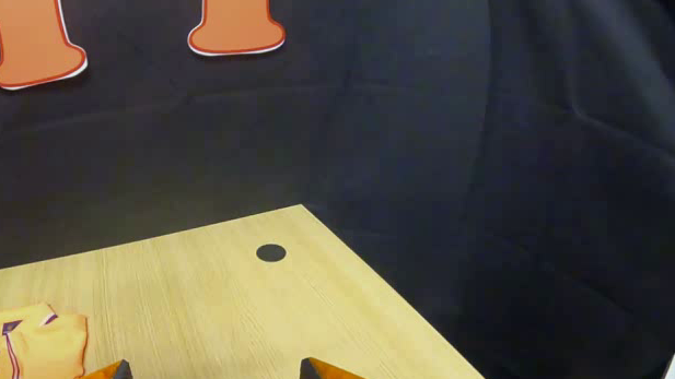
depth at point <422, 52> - 0.64 m
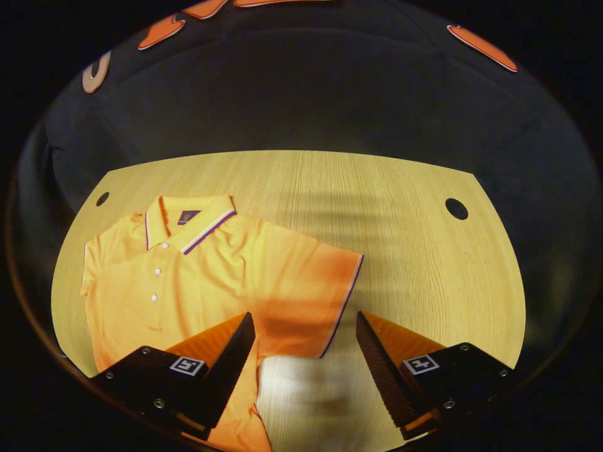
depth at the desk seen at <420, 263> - 0.23 m
